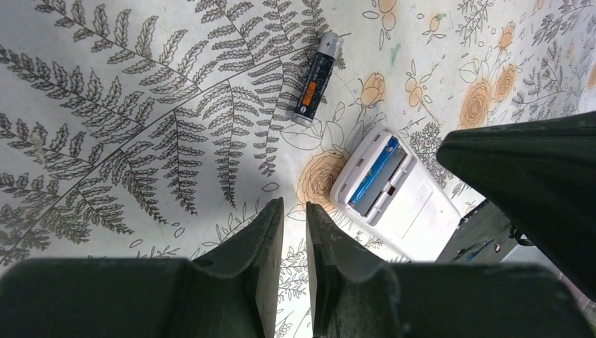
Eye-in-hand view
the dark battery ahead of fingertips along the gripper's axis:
36 millimeters
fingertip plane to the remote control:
22 millimeters
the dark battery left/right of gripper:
Right
